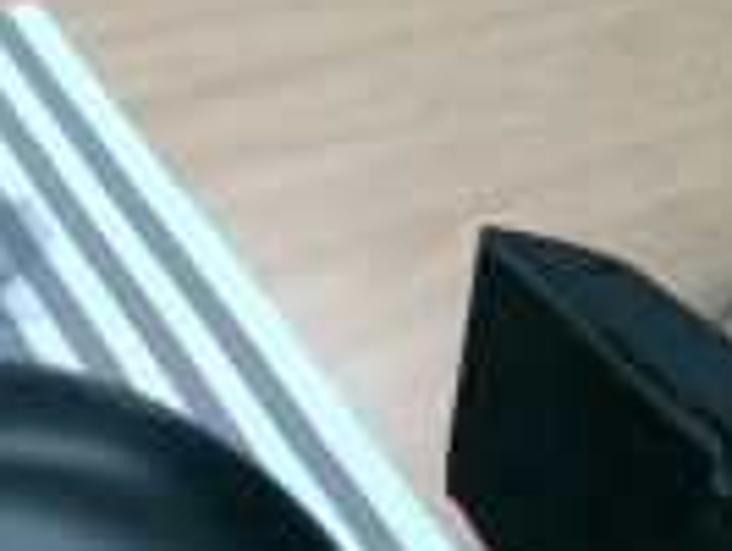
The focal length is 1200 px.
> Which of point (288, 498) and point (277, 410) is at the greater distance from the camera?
point (277, 410)
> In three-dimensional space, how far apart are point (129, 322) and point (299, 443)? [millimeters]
about 66 mm
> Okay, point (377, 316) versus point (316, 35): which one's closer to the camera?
point (377, 316)
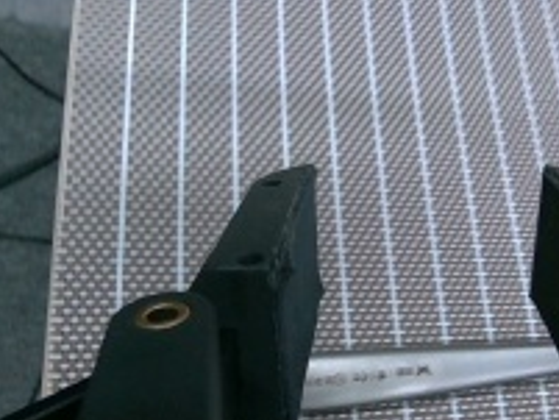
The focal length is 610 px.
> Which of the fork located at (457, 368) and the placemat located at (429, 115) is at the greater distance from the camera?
the placemat
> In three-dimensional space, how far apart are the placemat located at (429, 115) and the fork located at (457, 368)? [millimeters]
about 72 mm
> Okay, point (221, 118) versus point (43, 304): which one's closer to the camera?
point (221, 118)
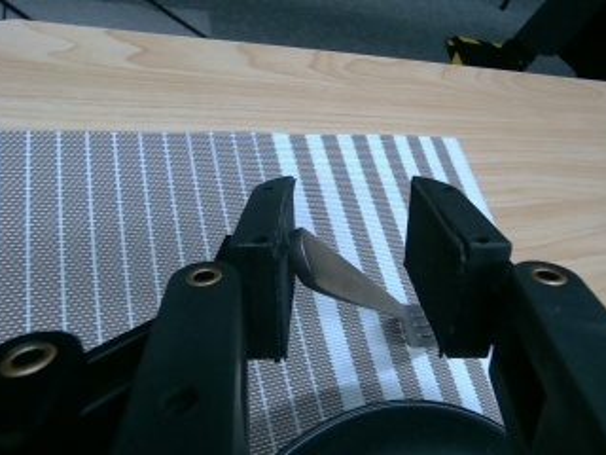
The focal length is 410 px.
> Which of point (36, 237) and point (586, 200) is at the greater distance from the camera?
point (586, 200)
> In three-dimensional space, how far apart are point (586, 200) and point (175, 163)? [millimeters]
about 326 mm
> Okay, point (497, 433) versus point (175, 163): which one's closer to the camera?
point (497, 433)
